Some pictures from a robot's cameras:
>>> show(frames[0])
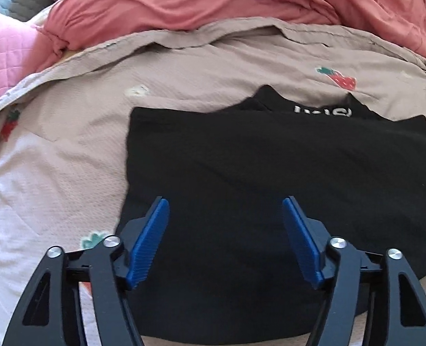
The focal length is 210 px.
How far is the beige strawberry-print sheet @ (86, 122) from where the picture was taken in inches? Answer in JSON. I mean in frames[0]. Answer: {"result_in": 9.3}
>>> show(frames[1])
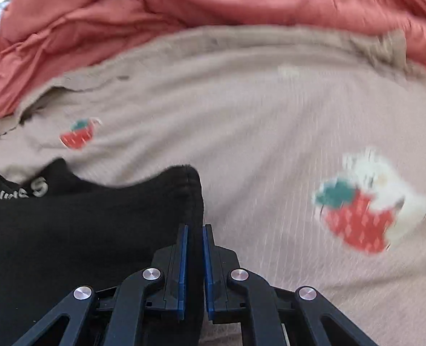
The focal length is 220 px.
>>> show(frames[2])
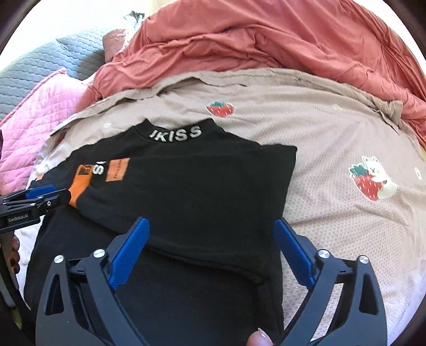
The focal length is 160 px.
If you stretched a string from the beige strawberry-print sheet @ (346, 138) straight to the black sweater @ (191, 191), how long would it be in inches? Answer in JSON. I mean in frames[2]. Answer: {"result_in": 10.9}
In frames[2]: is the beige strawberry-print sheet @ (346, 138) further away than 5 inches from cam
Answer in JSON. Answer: {"result": true}
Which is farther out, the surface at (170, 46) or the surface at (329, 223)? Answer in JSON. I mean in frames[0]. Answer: {"result": "surface at (170, 46)"}
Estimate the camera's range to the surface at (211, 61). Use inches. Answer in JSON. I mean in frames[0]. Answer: {"result_in": 11.6}
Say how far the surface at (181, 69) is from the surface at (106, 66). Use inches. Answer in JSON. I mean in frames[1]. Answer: {"result_in": 5.9}
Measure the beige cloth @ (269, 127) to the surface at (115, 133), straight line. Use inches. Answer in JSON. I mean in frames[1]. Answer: {"result_in": 6.2}
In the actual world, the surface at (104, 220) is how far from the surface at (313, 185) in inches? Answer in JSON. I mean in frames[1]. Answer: {"result_in": 6.0}
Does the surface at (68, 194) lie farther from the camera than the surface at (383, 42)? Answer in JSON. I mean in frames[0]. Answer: {"result": false}
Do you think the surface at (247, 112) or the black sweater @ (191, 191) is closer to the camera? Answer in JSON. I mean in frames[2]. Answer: {"result": "black sweater @ (191, 191)"}
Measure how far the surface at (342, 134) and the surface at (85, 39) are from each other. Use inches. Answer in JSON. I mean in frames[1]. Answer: {"result_in": 17.8}
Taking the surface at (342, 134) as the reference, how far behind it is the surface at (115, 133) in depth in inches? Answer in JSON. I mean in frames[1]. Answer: {"result_in": 1.5}
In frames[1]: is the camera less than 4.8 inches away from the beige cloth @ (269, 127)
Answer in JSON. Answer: {"result": false}
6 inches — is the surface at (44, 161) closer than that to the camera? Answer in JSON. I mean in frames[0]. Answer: {"result": false}
